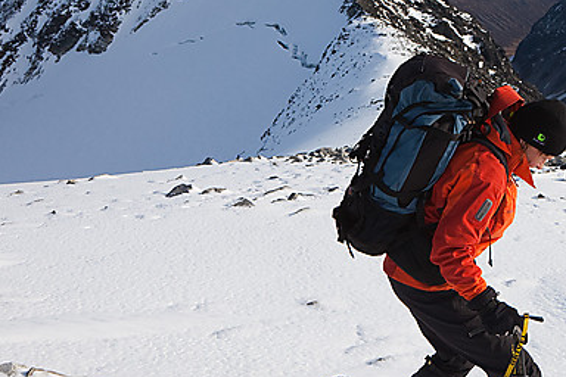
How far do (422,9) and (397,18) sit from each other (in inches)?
187

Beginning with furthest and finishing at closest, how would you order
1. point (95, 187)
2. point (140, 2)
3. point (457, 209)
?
point (140, 2), point (95, 187), point (457, 209)

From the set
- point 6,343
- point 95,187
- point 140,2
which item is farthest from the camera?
point 140,2

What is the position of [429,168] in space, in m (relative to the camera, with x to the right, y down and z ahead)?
(0.71, -0.10, 3.26)

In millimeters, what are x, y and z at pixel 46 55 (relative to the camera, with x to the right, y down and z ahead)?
(-16695, -9599, 52808)

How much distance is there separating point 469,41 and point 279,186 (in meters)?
28.8

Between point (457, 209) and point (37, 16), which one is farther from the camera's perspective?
point (37, 16)

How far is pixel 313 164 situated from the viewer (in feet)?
53.9

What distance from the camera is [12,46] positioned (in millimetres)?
56039

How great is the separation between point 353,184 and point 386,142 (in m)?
0.30

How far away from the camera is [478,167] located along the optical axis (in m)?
3.31

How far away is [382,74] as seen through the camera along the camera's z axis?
28473mm

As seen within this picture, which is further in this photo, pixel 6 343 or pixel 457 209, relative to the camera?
pixel 6 343

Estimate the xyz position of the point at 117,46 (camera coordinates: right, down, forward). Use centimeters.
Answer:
(-1088, -955, 4861)

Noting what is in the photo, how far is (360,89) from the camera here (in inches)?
1086

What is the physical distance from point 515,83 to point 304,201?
29333 mm

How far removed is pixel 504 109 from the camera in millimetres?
3482

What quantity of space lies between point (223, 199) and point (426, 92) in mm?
9382

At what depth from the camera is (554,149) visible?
10.7ft

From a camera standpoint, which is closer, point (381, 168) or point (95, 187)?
point (381, 168)

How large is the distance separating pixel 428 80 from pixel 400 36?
107 feet

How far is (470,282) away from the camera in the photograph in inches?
131

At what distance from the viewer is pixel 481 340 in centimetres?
346
